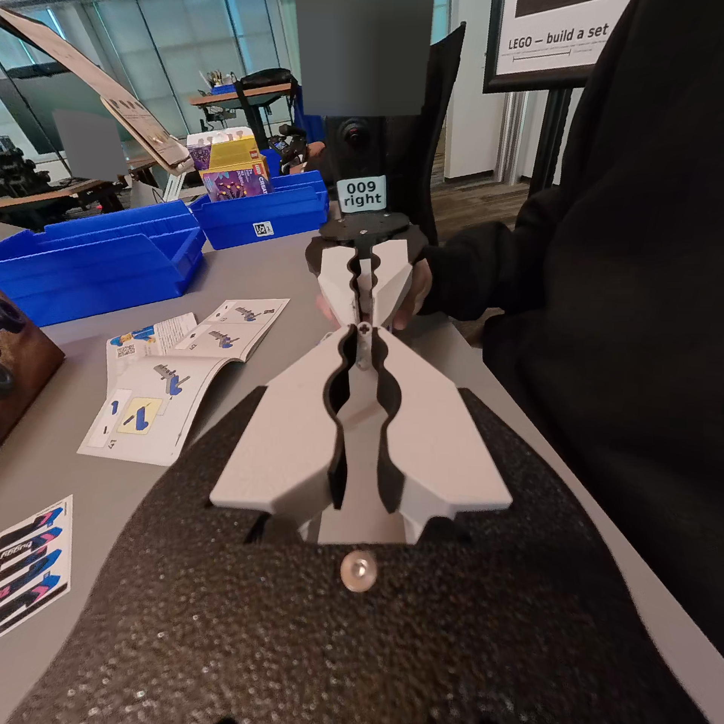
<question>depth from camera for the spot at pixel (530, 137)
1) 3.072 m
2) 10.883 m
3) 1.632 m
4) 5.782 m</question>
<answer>1</answer>
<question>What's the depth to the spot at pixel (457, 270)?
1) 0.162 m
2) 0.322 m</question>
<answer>2</answer>
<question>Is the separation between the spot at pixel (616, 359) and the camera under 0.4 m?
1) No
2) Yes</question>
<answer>2</answer>
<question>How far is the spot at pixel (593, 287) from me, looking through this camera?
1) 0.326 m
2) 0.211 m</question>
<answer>2</answer>
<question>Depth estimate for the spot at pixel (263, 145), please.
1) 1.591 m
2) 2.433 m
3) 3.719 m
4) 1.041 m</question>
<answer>2</answer>
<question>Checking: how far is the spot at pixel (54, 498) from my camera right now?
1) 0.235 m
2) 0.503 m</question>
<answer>1</answer>
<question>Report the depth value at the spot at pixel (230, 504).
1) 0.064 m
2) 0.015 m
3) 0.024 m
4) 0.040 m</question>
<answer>1</answer>
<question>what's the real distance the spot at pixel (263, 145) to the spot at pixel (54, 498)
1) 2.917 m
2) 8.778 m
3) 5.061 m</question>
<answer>1</answer>
